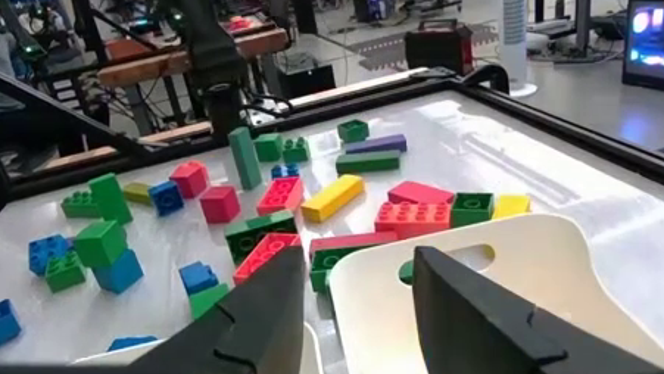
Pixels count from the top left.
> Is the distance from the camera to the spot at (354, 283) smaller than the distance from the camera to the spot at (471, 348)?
no
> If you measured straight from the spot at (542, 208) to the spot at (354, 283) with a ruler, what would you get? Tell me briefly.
About 23.4 cm.
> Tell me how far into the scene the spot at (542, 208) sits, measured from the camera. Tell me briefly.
Roughly 42.6 cm.
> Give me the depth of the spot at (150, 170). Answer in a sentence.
It's 75.3 cm away.
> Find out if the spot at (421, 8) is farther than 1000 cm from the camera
no
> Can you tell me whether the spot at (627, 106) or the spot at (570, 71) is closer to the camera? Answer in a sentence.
It looks like the spot at (627, 106) is nearer.
